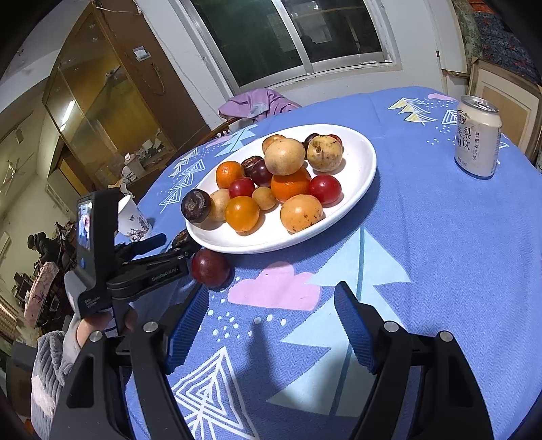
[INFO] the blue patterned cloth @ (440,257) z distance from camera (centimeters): 13.2
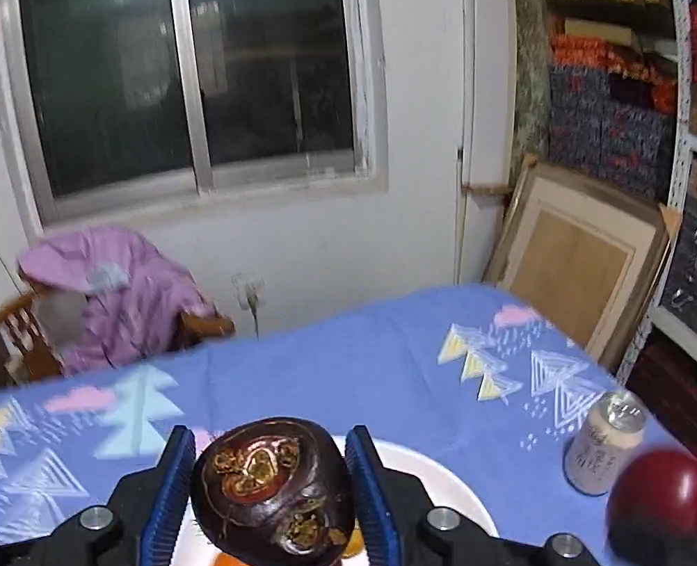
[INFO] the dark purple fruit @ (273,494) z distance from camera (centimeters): 9.3
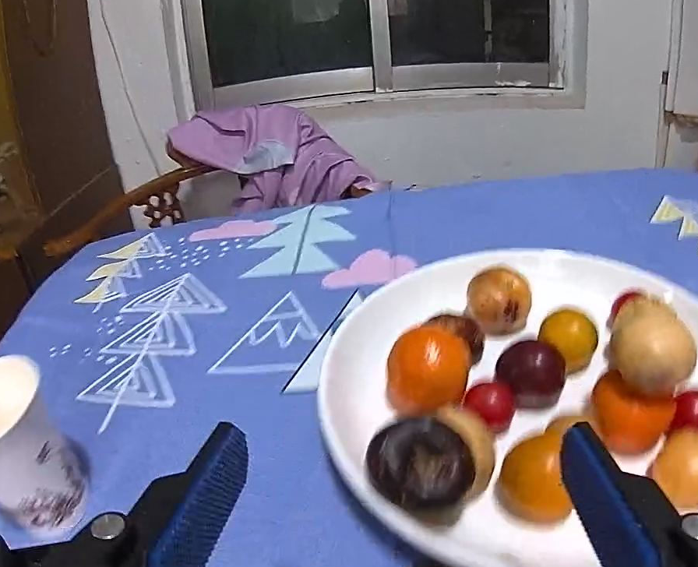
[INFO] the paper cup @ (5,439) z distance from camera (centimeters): 16.9
